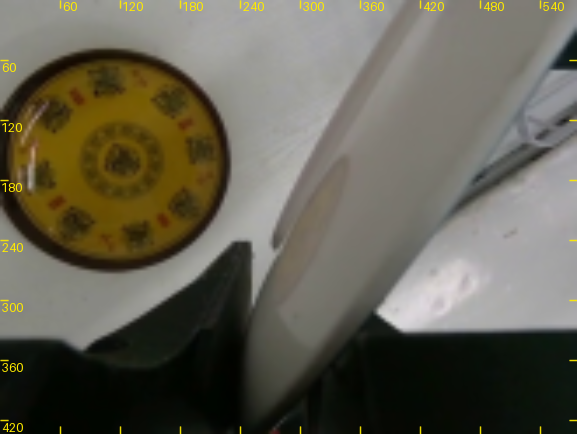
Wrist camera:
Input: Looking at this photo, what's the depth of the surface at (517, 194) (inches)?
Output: 18.6
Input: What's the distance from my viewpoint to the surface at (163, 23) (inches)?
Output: 12.3
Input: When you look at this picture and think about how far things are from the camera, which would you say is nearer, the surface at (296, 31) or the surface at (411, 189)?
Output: surface at (411, 189)
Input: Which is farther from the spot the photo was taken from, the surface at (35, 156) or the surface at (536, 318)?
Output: surface at (536, 318)
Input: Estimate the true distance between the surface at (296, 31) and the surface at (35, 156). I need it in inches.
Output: 7.8
